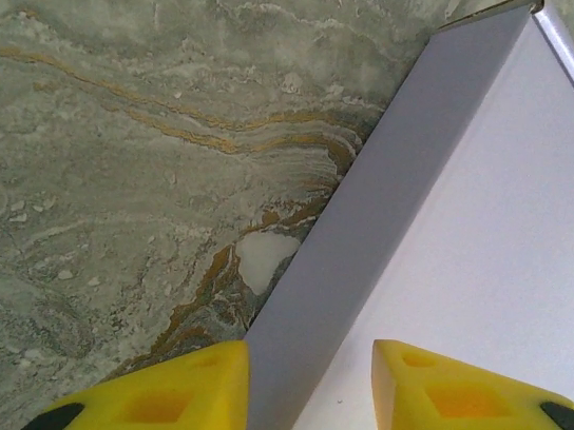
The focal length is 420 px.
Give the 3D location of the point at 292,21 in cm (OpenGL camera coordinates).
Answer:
(0.2, 5.8, -12.2)

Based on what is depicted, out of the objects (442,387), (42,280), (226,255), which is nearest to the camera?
(442,387)

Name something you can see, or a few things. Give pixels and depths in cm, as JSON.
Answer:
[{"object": "box", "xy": [489, 219], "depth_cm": 11.2}]

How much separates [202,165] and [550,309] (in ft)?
0.391

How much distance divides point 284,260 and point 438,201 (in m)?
0.052

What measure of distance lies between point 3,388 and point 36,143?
0.060m

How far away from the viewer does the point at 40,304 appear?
0.104 meters

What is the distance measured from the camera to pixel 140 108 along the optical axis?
0.107m

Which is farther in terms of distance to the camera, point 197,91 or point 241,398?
point 197,91

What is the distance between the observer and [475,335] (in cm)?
11.6

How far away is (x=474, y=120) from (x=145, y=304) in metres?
0.101

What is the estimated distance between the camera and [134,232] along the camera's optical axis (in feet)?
0.365

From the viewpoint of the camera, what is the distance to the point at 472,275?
0.367ft

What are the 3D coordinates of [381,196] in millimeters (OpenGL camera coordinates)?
(26, 5, -115)

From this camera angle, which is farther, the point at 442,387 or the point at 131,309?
the point at 131,309

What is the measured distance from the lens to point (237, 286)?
0.416ft

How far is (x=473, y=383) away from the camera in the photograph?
0.069m

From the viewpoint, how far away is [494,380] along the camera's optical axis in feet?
0.224
